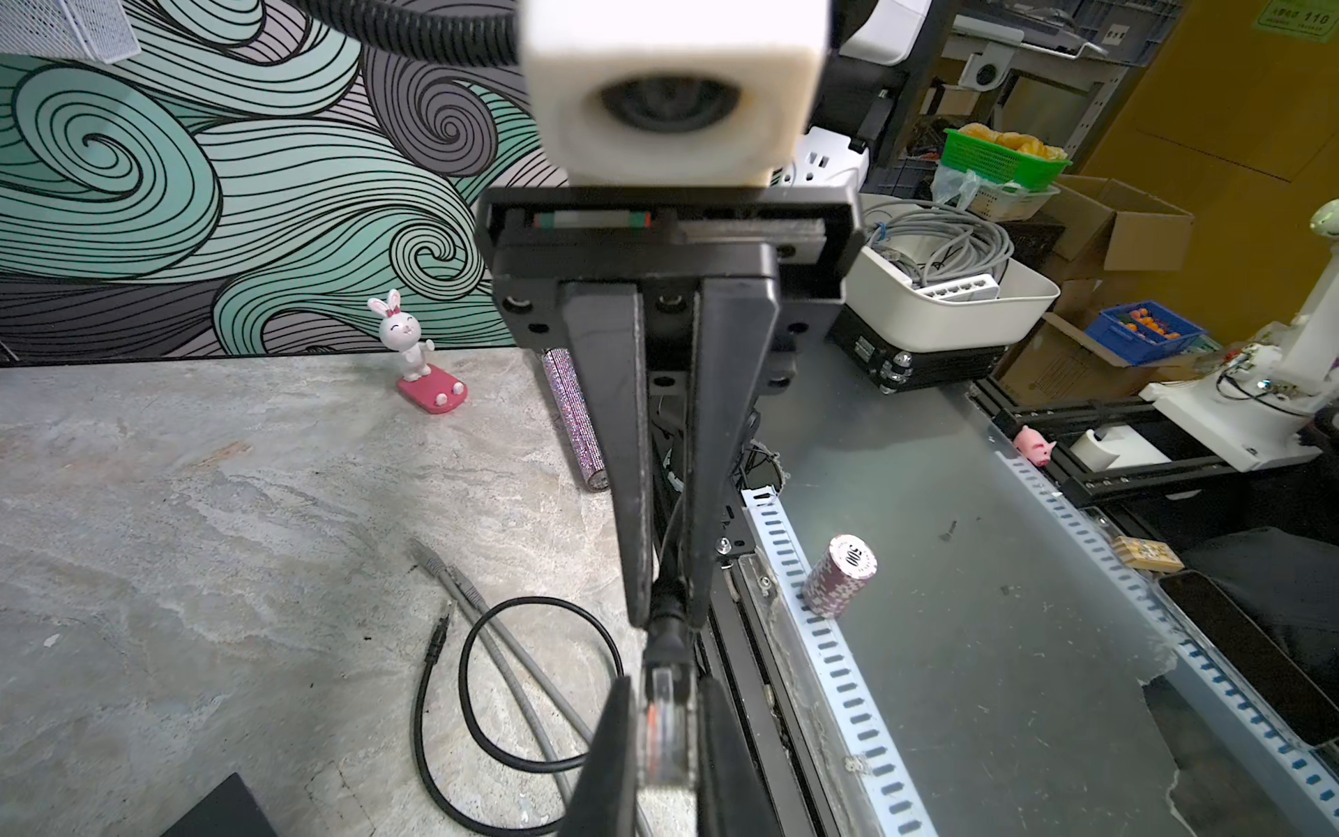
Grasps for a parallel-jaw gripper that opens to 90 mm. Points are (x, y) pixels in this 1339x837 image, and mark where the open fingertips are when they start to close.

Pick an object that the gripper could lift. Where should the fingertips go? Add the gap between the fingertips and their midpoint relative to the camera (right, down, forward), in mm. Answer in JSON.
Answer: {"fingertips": [[809, 551], [869, 601]], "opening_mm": 60, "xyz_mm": [157, 119, 413]}

